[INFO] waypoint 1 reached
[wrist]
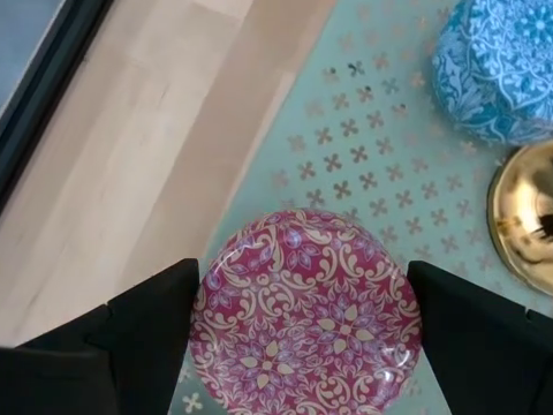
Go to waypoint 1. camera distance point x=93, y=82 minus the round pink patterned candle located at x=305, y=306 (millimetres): 187
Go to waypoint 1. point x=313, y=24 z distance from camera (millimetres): 308
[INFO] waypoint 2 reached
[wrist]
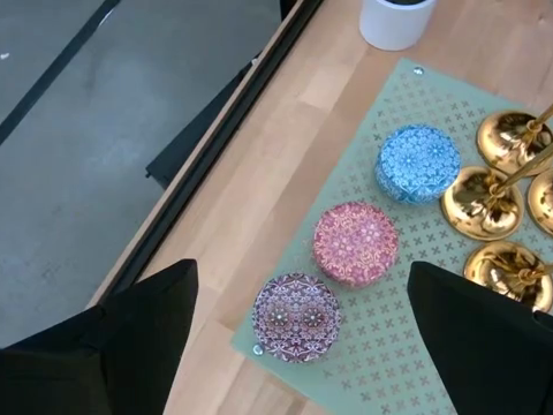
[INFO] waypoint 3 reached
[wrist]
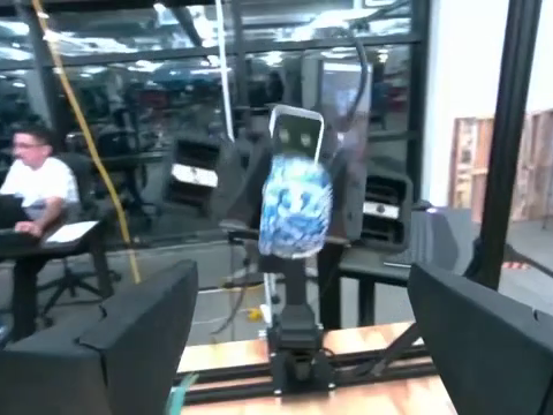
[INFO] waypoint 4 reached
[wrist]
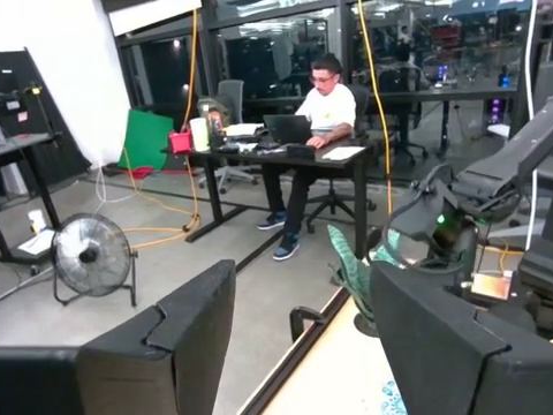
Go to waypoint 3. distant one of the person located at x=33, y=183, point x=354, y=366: person located at x=33, y=183
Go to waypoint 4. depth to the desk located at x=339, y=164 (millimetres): 2142
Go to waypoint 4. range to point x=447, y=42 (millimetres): 3360
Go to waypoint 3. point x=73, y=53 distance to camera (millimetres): 3245
